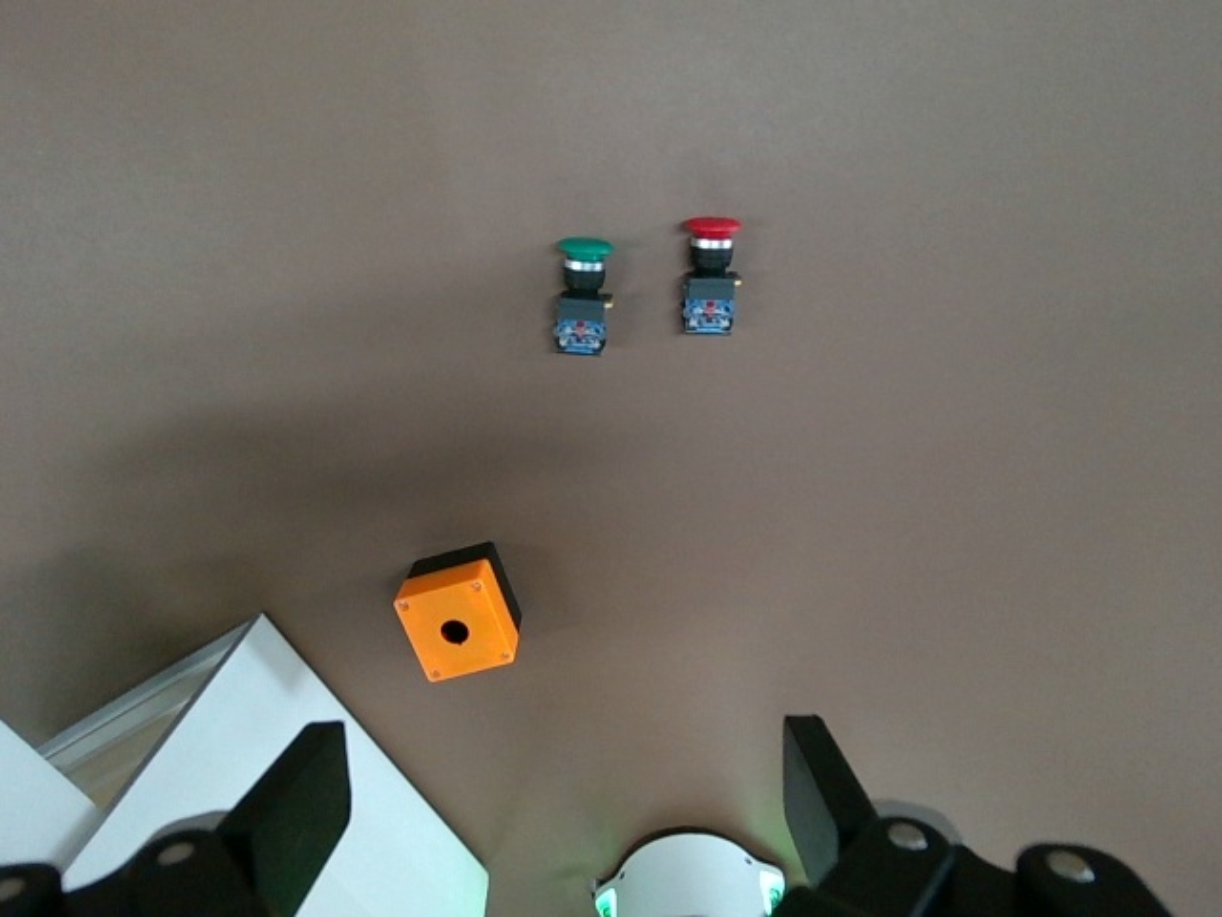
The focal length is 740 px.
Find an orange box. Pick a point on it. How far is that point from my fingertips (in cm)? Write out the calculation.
Where the fingertips would meet: at (566, 730), depth ≈ 16.4 cm
Orange box: at (455, 602), depth ≈ 55.7 cm
Forward = object depth - fingertip depth = 55.7 - 16.4 = 39.3 cm
Right of the fingertips ≈ -11.0 cm
Down from the fingertips ≈ 4.7 cm
Straight-line distance = √(forward² + right² + down²) = √(39.3² + (-11.0)² + 4.7²) = 41.1 cm
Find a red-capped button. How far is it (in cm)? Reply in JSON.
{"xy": [707, 228], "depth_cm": 49.8}
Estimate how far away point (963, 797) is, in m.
0.710
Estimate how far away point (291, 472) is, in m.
0.585
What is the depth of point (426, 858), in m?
0.656
